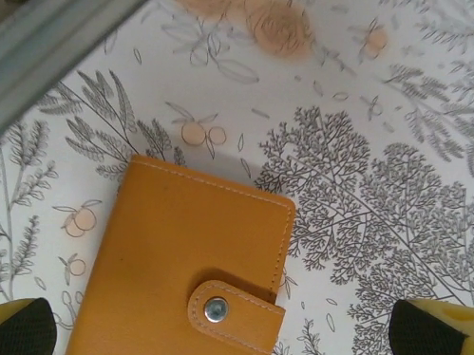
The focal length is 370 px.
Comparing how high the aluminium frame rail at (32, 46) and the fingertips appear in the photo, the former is higher.
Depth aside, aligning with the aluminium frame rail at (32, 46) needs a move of 87 mm to the left and 54 mm up.
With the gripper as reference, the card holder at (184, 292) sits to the left.
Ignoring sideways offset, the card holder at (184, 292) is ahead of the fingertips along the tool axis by 44 mm.
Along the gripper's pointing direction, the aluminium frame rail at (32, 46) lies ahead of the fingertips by 100 mm.
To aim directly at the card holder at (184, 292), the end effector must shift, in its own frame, down.
